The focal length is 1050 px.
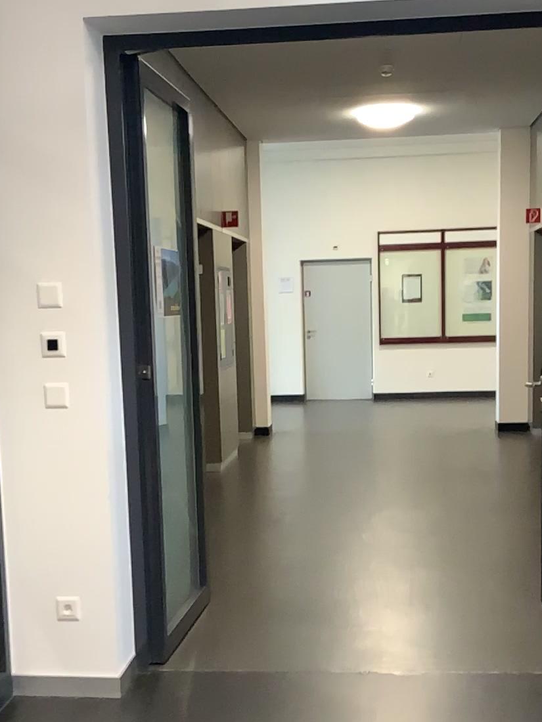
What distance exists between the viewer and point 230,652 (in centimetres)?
429

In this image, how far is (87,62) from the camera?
12.3 ft

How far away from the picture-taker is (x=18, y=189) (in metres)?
3.82

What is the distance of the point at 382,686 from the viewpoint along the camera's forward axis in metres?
3.87

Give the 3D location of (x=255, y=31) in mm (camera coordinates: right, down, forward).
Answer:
(-56, -1158, 3830)

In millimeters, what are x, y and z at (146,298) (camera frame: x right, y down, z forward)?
(-472, -237, 4043)

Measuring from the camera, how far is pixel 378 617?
465 cm

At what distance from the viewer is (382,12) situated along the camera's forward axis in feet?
12.0

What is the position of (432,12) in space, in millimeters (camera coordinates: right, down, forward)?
(544, -1170, 3643)

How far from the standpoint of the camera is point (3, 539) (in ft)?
12.8

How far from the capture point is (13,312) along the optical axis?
12.7 ft

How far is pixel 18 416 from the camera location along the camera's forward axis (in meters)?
3.88
